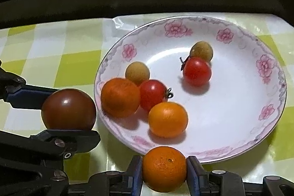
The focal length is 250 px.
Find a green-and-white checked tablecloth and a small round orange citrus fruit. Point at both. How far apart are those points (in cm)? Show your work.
Green-and-white checked tablecloth: at (47, 63), depth ~ 29.5 cm
Small round orange citrus fruit: at (164, 169), depth ~ 13.3 cm
Difference in the image plane ~ 17.7 cm
Depth difference = 29.5 - 13.3 = 16.2 cm
Total distance = sqrt(difference in the image plane**2 + depth difference**2) = sqrt(17.7**2 + 16.2**2) = 24.0 cm
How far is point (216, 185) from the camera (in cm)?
10.1
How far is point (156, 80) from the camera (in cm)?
22.5
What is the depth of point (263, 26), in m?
0.306
